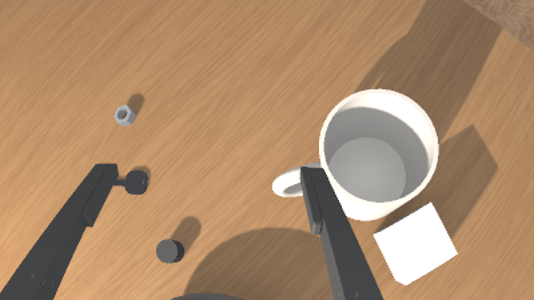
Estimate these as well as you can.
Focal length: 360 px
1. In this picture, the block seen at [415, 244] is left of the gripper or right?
Right.
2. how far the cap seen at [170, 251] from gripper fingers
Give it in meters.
0.220 m.
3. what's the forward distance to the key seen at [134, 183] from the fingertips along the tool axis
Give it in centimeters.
19.1 cm.
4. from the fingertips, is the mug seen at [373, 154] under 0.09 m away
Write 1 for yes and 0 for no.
0
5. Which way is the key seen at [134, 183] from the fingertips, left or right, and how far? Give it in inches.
Left 3.8 in.
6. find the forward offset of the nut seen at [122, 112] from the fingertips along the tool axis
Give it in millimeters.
249 mm.
